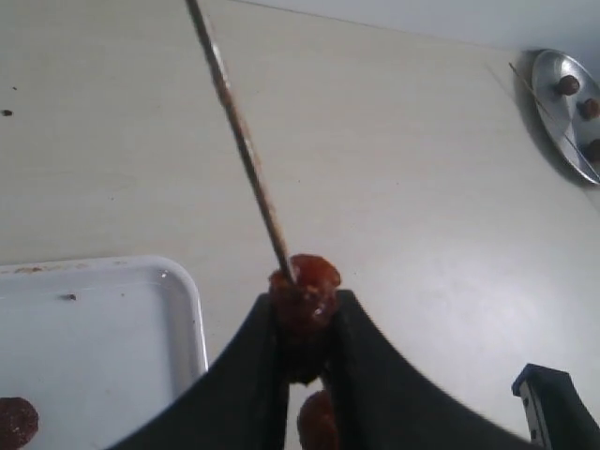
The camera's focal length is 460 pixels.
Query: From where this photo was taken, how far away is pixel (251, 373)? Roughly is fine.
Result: Around 8 cm.
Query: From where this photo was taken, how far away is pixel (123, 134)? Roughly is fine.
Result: Around 31 cm.
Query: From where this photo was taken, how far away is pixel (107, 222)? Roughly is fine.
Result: Around 28 cm.
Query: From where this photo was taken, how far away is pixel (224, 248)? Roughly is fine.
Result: Around 32 cm.
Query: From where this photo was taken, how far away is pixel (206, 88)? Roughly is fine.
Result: Around 35 cm.
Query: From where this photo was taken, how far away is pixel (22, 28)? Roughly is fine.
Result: Around 29 cm.
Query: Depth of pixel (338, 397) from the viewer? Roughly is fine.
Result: Around 10 cm.
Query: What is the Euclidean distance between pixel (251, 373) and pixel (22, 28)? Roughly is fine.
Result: Around 30 cm.
